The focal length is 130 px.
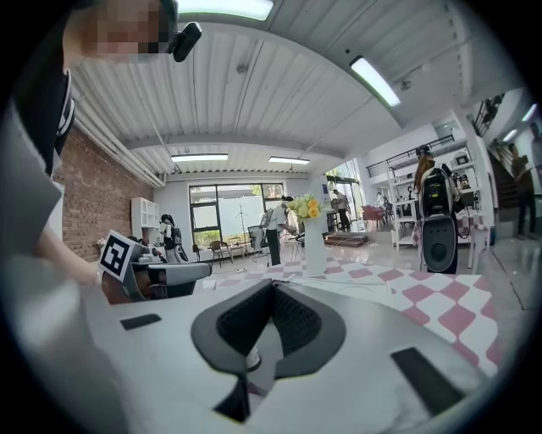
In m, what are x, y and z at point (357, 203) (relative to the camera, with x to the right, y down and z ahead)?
(3.747, -0.407, 4.905)

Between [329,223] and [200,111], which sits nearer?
[200,111]

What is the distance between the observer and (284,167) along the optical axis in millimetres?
4512

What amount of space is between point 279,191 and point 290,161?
178.8 centimetres

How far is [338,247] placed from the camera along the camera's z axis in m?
3.42

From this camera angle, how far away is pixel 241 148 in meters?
2.99

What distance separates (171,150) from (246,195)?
276.2 centimetres

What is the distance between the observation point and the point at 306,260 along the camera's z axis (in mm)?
538

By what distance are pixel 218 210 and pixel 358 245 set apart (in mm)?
4535

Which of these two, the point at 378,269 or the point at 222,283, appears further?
the point at 222,283

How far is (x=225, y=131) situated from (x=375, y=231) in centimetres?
462.7

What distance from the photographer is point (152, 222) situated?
2664mm

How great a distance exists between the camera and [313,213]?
0.47 metres

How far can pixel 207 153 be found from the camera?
287.1 cm

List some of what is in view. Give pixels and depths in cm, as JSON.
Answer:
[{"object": "vase", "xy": [313, 247], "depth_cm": 50.8}]

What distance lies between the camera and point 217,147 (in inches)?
108.79

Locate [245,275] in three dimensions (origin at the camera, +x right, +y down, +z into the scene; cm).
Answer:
(-12.9, 30.6, 58.9)

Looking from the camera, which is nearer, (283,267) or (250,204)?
(283,267)
